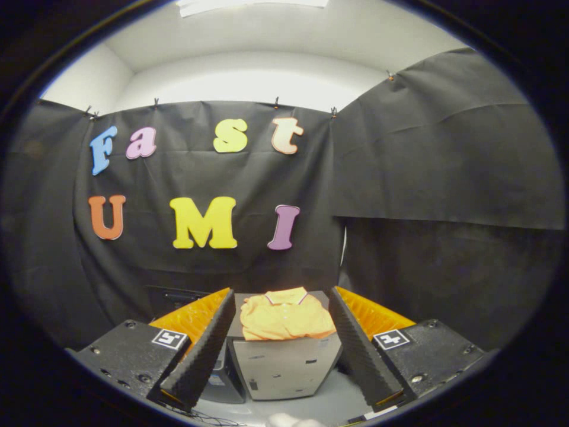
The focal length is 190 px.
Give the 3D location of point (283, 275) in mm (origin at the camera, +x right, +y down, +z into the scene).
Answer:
(-6, 412, 1056)

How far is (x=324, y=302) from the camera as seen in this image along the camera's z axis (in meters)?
0.633

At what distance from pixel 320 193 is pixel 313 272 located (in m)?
0.531

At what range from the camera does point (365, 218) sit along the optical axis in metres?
0.899

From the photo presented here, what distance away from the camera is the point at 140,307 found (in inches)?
32.38

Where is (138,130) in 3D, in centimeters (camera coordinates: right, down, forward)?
(-92.1, -60.4, 81.7)

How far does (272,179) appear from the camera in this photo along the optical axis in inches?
40.85

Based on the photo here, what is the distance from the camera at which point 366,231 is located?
88.6 centimetres

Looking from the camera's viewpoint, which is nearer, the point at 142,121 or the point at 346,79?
the point at 142,121

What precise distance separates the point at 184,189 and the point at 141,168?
0.341m

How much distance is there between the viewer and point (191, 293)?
2.038 feet

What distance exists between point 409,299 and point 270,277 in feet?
2.466

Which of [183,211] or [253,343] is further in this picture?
[183,211]

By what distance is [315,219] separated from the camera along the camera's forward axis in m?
1.074

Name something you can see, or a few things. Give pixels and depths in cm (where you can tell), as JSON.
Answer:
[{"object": "grey box", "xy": [284, 367]}, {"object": "folded orange shirt", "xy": [285, 321], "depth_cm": 49.3}]

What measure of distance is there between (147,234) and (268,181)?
772 millimetres

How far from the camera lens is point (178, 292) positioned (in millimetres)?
618
